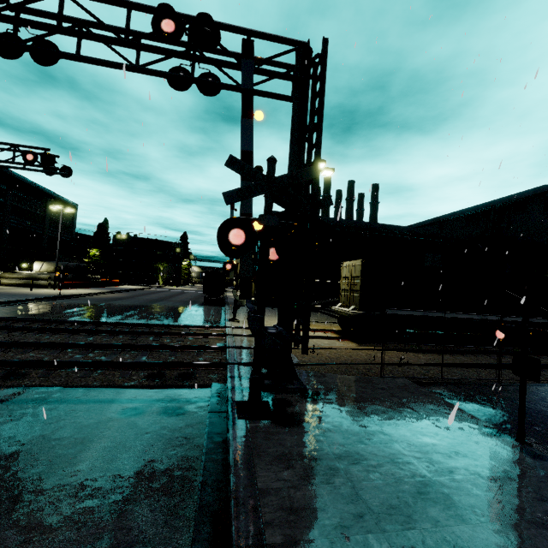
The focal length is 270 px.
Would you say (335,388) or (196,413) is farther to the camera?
(335,388)

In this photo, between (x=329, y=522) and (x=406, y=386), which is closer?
(x=329, y=522)

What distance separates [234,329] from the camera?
579 inches

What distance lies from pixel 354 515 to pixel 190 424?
3.37 m

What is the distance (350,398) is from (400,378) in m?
2.66

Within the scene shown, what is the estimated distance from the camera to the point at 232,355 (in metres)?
9.38

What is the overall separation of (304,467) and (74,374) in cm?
657

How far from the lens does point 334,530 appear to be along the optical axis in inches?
115

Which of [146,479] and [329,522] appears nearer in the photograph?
[329,522]

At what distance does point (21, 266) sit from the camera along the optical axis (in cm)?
3934

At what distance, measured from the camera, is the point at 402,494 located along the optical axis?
352 cm

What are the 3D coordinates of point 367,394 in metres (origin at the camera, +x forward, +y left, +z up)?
(6.83, -2.34, -3.00)

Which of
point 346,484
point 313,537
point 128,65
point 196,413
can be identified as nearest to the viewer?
point 313,537

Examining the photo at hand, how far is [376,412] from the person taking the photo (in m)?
5.86

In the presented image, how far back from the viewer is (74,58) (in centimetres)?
675

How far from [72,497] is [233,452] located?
2.03 meters

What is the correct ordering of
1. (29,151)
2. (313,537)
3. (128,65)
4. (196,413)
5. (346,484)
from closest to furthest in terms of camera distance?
(313,537) → (346,484) → (196,413) → (128,65) → (29,151)

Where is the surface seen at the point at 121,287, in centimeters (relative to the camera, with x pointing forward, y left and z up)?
(4938, 2754, -239)

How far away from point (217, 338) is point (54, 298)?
2120 centimetres

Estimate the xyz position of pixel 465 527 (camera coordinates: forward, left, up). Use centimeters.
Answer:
(308, -215, -285)

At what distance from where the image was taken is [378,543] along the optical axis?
111 inches

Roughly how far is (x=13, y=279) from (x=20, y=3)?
4076cm

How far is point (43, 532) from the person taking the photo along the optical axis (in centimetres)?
296
